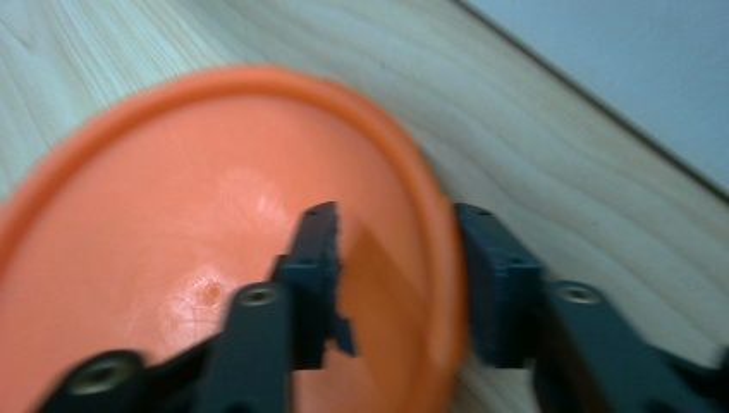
* **the point at [380, 396] z distance from camera (centimetres):** 8.4
* **the point at [260, 81] vs the point at [662, 377] nearer camera:** point at [662, 377]
* **the point at [143, 240] depth (from camera) (centimetres):** 11.4
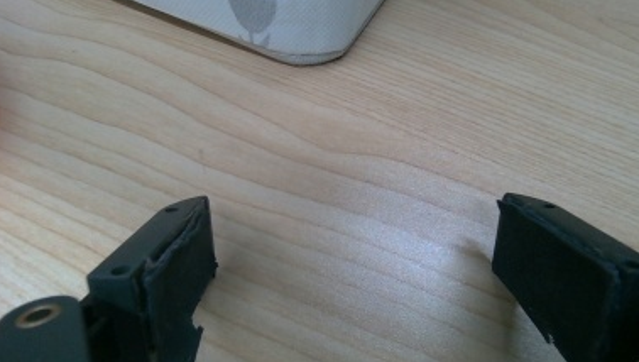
* **the point at [489, 185] z distance from camera (centimetres):** 11.4
* **the point at [364, 10] depth (from camera) (centimetres):** 13.5
